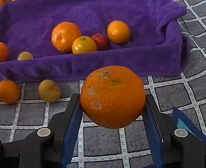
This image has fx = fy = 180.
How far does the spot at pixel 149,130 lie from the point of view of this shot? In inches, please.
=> 3.7 inches
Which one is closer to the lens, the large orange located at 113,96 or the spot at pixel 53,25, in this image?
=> the large orange located at 113,96
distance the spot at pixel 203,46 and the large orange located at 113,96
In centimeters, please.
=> 20.1 centimeters
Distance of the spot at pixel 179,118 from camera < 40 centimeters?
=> yes
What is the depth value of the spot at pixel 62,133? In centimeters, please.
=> 8.2 centimeters
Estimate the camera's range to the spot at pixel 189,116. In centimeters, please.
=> 17.0 centimeters
